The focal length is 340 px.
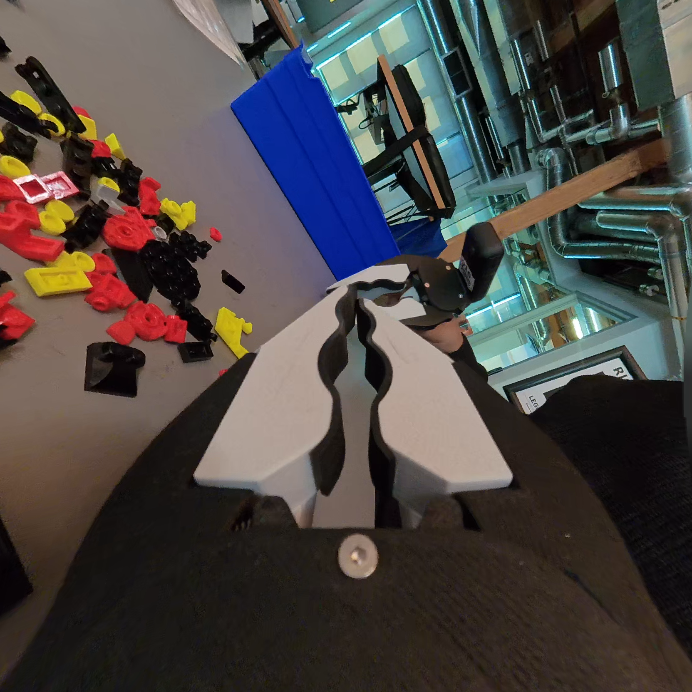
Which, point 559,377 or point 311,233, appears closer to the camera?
point 311,233

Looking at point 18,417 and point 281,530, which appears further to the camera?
point 18,417

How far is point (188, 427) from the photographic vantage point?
0.255 feet

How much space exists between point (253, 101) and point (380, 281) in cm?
24.4

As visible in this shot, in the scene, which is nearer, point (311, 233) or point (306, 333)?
point (306, 333)

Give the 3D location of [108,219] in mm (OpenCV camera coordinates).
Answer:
(-97, -53, 141)

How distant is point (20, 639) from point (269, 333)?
17.4 centimetres

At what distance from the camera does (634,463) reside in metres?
0.263

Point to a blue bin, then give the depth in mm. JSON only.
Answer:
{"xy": [309, 170], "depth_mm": 404}

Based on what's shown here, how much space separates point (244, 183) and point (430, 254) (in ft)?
6.601

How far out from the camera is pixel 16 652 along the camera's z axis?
78 mm

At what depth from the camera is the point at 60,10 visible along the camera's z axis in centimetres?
17.2

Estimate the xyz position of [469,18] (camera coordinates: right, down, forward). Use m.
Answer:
(1.555, -4.128, 3.903)

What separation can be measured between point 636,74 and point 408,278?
2915 mm

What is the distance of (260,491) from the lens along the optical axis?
66 millimetres

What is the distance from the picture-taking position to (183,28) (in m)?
0.335

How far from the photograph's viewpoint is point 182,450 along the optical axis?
7.3 centimetres

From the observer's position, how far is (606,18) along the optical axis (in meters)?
2.603
